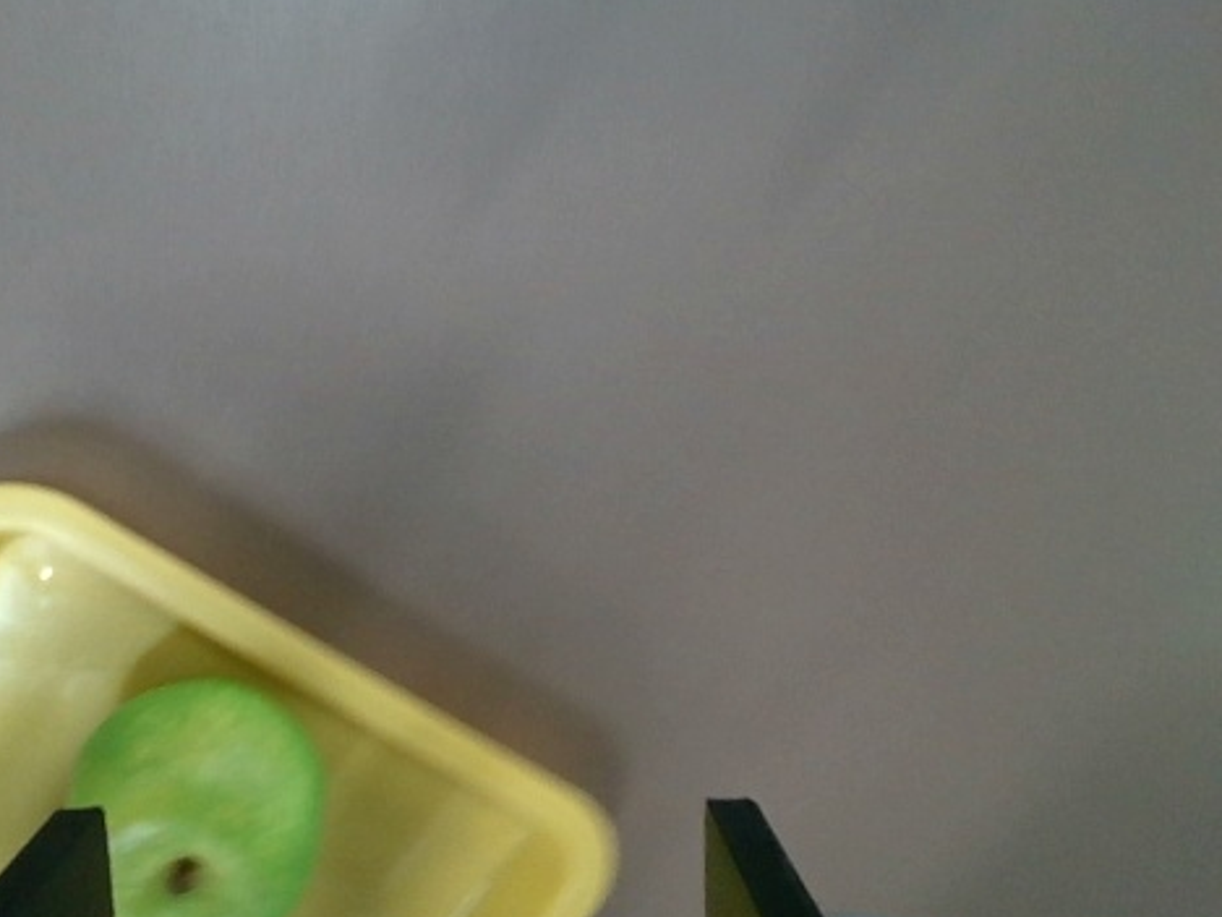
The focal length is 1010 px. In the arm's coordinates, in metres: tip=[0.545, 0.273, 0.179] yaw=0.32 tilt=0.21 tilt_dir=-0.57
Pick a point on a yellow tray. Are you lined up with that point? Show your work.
Yellow tray: at (14, 617)
Where the gripper would land: (364, 487)
Error right in the picture ≈ -0.113 m
Error up in the picture ≈ -0.034 m
Picture right, in the arm's axes = (cos(yaw), sin(yaw)) = (cos(0.32), sin(0.32)) = (0.949, 0.315)
Picture up, in the arm's axes = (-sin(yaw), cos(yaw)) = (-0.315, 0.949)
Move = error right * picture right + error up * picture up = -0.113 * (0.949, 0.315) + (-0.034) * (-0.315, 0.949) = (-0.097, -0.068) m
Goal = tip + move = (0.545, 0.273) + (-0.097, -0.068) = (0.448, 0.205) m
Length of the move = sqrt((-0.097)^2 + (-0.068)^2) = 0.118 m
Lined up (within 0.02 m)? 0.118 >= 0.02, so no
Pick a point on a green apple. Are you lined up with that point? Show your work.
Green apple: at (204, 777)
Where the gripper would land: (364, 487)
Error right in the picture ≈ -0.050 m
Error up in the picture ≈ -0.061 m
Picture right, in the arm's axes = (cos(yaw), sin(yaw)) = (cos(0.32), sin(0.32)) = (0.949, 0.315)
Picture up, in the arm's axes = (-sin(yaw), cos(yaw)) = (-0.315, 0.949)
Move = error right * picture right + error up * picture up = -0.050 * (0.949, 0.315) + (-0.061) * (-0.315, 0.949) = (-0.028, -0.074) m
Goal = tip + move = (0.545, 0.273) + (-0.028, -0.074) = (0.517, 0.199) m
Length of the move = sqrt((-0.028)^2 + (-0.074)^2) = 0.079 m
Lined up (within 0.02 m)? 0.079 >= 0.02, so no
